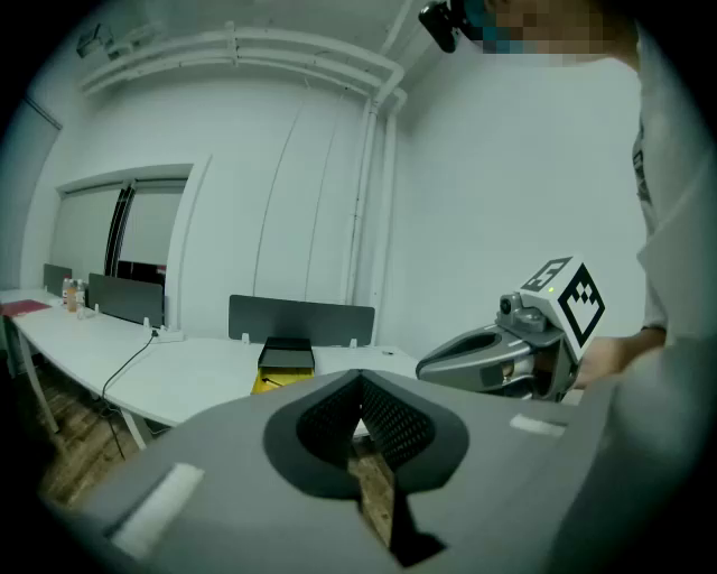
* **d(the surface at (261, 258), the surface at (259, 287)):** 17.0cm.
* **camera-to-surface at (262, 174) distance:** 87.1cm.
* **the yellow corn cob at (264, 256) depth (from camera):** Yellow corn cob not visible.
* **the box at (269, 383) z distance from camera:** 47.6cm.
